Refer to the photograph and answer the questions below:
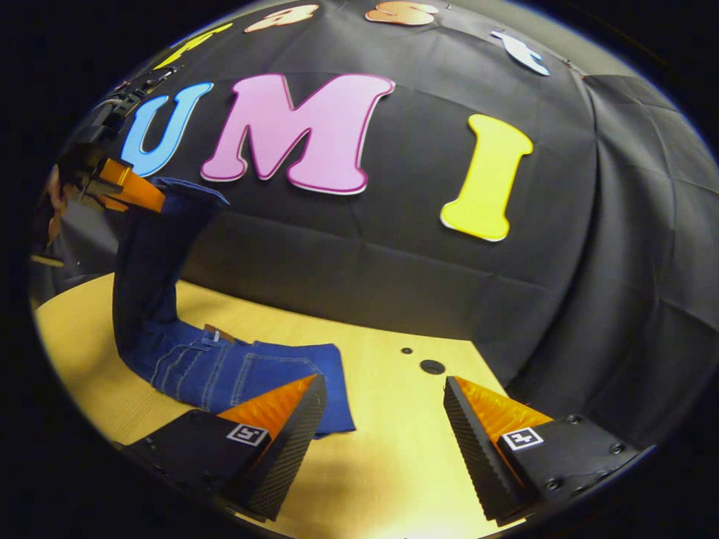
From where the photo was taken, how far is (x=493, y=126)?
34.2 centimetres

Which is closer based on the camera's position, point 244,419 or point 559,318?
point 244,419

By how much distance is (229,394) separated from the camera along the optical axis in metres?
0.257

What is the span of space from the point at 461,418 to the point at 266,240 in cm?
49.0

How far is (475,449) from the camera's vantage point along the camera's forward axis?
0.206 ft

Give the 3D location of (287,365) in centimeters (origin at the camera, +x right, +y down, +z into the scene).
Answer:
(-11.6, 16.9, 33.7)

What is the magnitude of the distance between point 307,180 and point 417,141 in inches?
8.70

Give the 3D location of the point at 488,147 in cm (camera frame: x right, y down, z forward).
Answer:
(24.4, -27.5, 36.2)

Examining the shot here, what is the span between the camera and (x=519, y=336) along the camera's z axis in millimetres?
524

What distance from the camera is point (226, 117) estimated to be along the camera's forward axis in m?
0.359

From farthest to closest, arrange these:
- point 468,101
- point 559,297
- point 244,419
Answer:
point 559,297 → point 468,101 → point 244,419

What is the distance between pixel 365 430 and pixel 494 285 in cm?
42.3

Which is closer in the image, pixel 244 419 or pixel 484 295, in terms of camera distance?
pixel 244 419

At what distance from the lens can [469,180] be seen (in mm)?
394

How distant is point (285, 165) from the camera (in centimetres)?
41.0

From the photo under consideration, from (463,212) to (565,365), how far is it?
54.3 centimetres

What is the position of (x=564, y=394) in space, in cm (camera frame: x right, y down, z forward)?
(54.1, 38.5, 38.0)

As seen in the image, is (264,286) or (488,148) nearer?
(488,148)

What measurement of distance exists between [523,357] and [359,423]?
1.857 feet

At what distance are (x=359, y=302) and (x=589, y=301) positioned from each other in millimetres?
596

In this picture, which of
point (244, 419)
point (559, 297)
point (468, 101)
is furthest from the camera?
point (559, 297)

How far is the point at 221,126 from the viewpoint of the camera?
1.207 ft

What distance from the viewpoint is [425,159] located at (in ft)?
1.274
